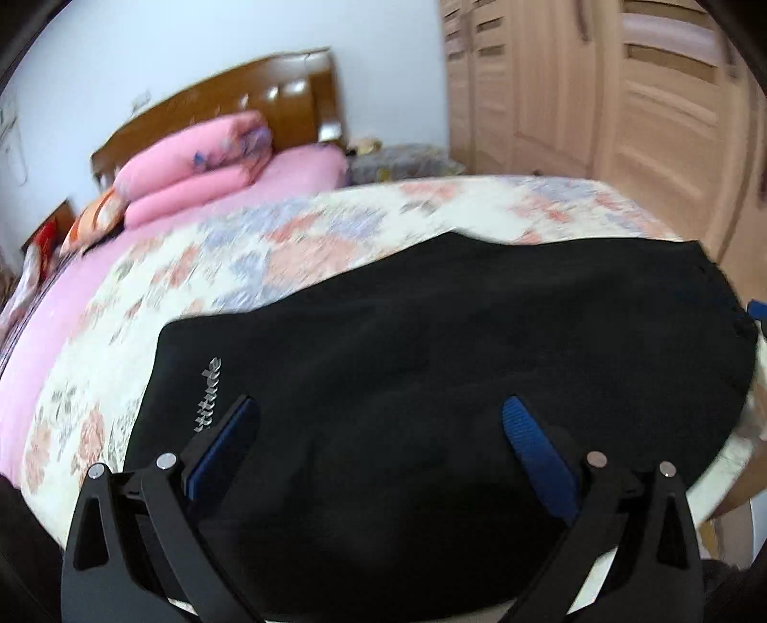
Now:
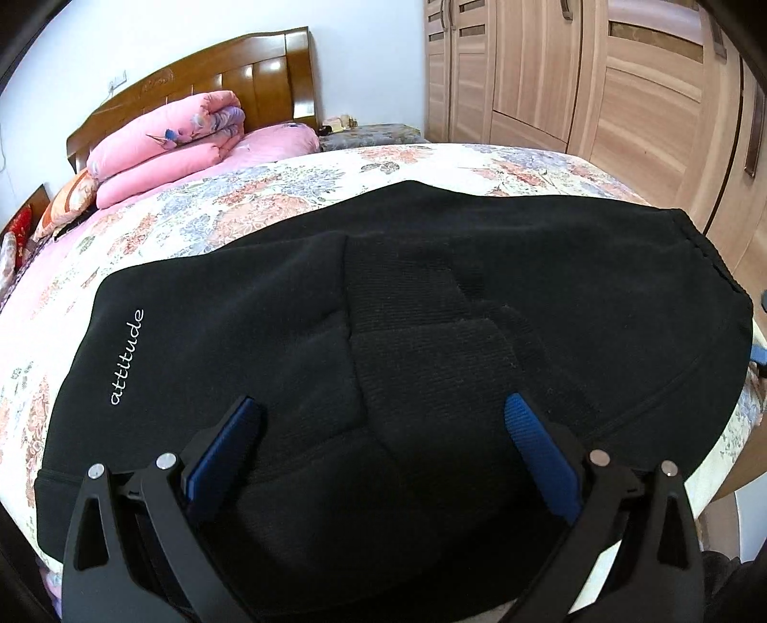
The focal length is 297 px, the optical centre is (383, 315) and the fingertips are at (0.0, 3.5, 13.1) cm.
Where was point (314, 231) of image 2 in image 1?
[376, 287]
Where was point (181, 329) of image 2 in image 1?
[265, 383]
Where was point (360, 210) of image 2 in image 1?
[412, 262]
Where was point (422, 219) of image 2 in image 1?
[468, 273]
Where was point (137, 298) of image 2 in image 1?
[209, 348]
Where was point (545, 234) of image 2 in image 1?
[576, 282]
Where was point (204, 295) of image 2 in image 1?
[284, 352]
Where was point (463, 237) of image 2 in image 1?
[508, 294]
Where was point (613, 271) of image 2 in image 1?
[634, 316]
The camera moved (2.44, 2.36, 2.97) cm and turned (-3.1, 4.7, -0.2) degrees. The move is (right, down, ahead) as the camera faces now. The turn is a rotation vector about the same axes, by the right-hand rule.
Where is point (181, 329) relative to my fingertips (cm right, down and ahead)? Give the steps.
Match in image 1: (265, 383)
Lens distortion: too large to triangulate
Depth by eye ~ 13.6 cm
Right of the camera ~ -11.1 cm
Down from the camera ~ 0.8 cm
Offset = (right, down, depth) - fingertips = (-11.1, 0.8, 13.6) - (0.0, 3.5, 13.1) = (-11.1, -2.7, 0.5) cm
Between the fingers? no
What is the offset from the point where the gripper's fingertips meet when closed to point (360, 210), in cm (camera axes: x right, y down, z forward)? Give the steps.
Match in image 1: (412, 262)
Lens distortion: too large to triangulate
Depth by eye ~ 22.1 cm
Right of the camera ~ -1.8 cm
Down from the camera ~ -8.3 cm
Offset = (right, down, depth) - fingertips = (-1.8, -8.3, 22.1) - (0.0, 3.5, 13.1) = (-1.8, -11.8, 9.0) cm
Between the fingers? no
